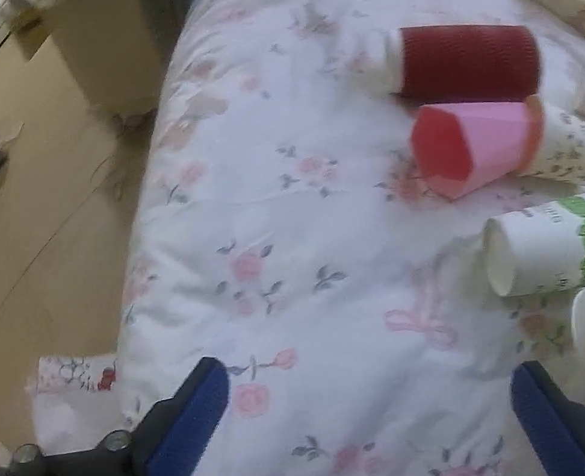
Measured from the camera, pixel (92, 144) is 38.6 in away.
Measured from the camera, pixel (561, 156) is 8.5 in away.
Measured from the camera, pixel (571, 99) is 12.1 in away.
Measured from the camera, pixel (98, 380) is 19.9 in away.
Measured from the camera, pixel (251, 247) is 9.5 in away.
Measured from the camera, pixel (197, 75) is 12.5 in away.
